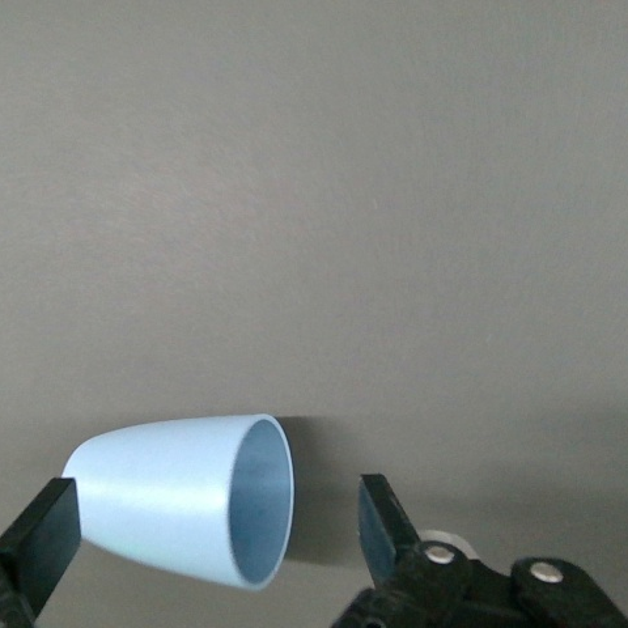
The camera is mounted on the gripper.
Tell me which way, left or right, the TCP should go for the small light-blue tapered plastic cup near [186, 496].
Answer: left
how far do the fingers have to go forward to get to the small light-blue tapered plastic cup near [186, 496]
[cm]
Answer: 5.2
